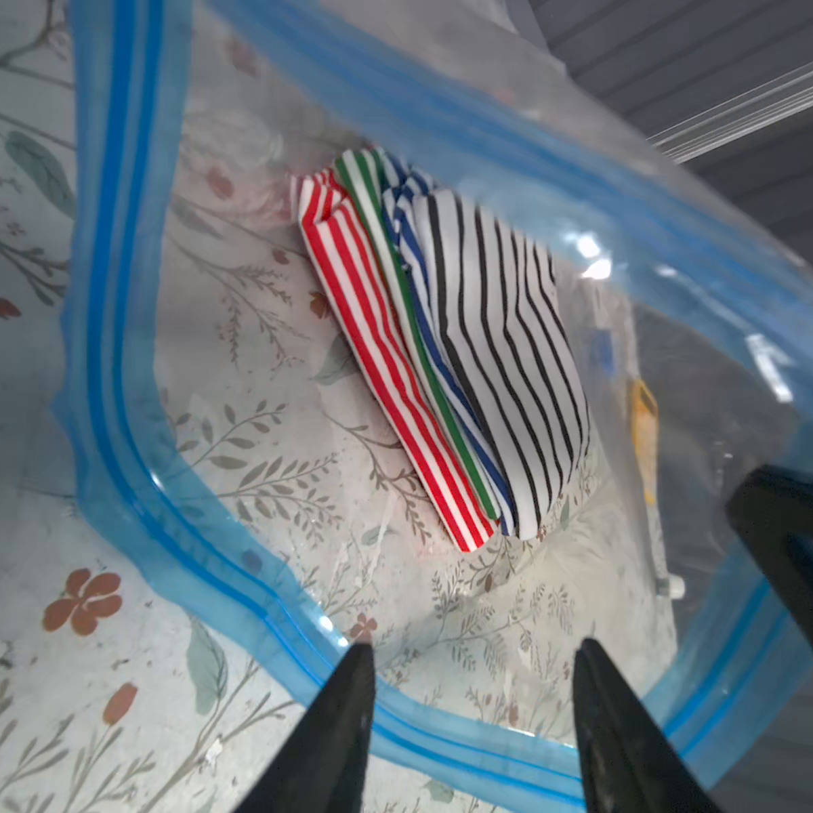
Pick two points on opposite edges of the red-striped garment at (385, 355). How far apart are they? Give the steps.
Physical span ≈ 18.5 cm
Edge pixels: (308, 176), (470, 550)
Apparent span = √((470 - 308)² + (550 - 176)²) = 408 px
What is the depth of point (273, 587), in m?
0.171
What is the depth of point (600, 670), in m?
0.083
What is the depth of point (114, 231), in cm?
14.5
